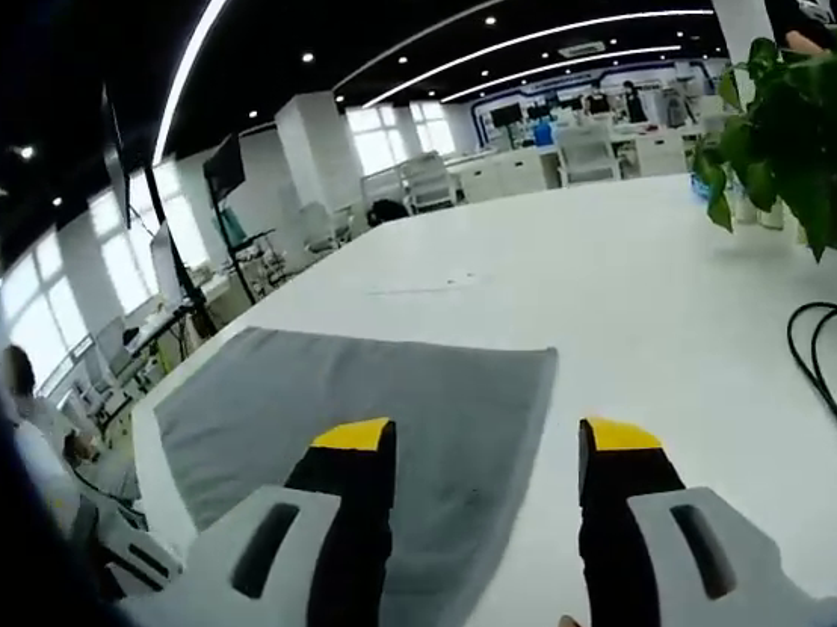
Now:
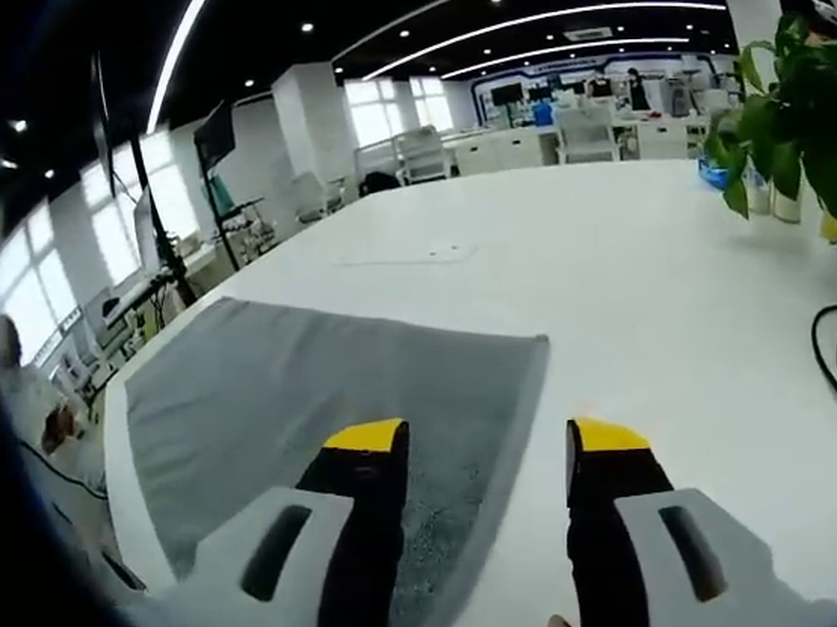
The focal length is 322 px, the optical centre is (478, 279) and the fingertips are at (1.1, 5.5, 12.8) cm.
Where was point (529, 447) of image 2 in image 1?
[540, 451]
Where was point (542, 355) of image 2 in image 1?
[551, 366]
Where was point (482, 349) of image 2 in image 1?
[499, 364]
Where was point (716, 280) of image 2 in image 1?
[702, 290]
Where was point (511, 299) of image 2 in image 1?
[522, 319]
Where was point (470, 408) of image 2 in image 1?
[489, 417]
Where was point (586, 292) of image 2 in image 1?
[588, 308]
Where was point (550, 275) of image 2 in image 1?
[556, 295]
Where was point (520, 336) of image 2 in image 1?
[532, 349]
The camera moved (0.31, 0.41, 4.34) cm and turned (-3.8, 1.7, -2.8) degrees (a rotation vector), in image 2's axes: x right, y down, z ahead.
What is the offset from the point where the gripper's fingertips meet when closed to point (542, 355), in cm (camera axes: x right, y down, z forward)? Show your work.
Match in image 1: (551, 366)
Lens distortion: small
With the camera's turn undone = (551, 366) rotated by (3.8, -1.7, 2.8) degrees = (536, 346)
Disparity in y = 346 − 355 = -9 px, too small to triangulate
Depth ≈ 23.8 cm
Right of the camera ≈ 4.9 cm
Down from the camera ≈ 5.8 cm
From the fingertips = (right, down, depth) − fingertips = (4.9, 5.8, 23.8) − (1.1, 5.5, 12.8) = (3.8, 0.3, 11.0) cm
Is that point where the fingertips would close? no
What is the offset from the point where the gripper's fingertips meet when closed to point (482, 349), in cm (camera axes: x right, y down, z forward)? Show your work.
Match in image 1: (499, 364)
Lens distortion: small
With the camera's turn undone = (499, 364) rotated by (3.8, -1.7, 2.8) degrees = (486, 342)
Disparity in y = 342 − 349 = -7 px, too small to triangulate
Depth ≈ 26.1 cm
Right of the camera = (x − centre x) × depth / focal length = (482 − 478) × 26.1 / 322 = 0.3 cm
Down from the camera = (y − centre y) × depth / focal length = (349 − 279) × 26.1 / 322 = 5.7 cm
From the fingertips = (right, down, depth) − fingertips = (0.3, 5.7, 26.1) − (1.1, 5.5, 12.8) = (-0.8, 0.2, 13.3) cm
Is that point where the fingertips would close? no
